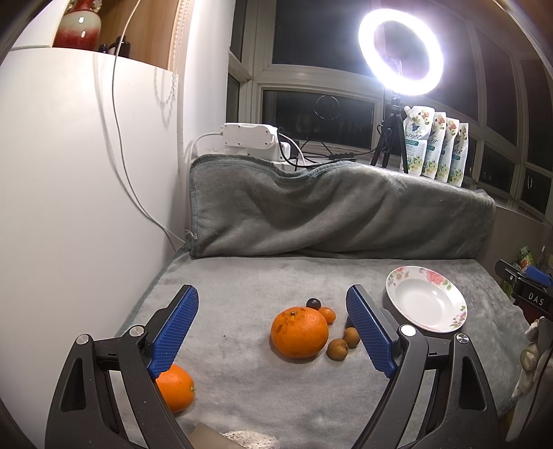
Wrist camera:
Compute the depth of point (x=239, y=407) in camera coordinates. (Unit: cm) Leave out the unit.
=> 16.6
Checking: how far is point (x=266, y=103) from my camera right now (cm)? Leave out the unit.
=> 102.9
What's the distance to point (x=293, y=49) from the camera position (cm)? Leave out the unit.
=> 83.2
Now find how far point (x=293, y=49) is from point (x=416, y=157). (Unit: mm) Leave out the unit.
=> 875
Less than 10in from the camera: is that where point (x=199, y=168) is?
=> no
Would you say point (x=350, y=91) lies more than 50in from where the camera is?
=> no
